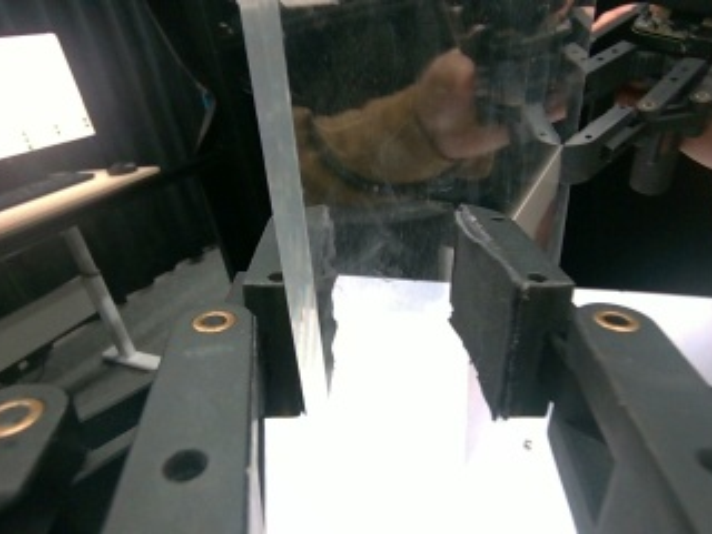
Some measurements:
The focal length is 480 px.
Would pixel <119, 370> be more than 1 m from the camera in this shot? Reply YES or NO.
YES

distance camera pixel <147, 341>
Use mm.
2144 mm

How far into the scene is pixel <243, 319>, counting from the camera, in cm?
8.0 cm

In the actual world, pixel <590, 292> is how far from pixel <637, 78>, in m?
0.324 m

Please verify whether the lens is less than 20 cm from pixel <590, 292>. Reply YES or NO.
NO

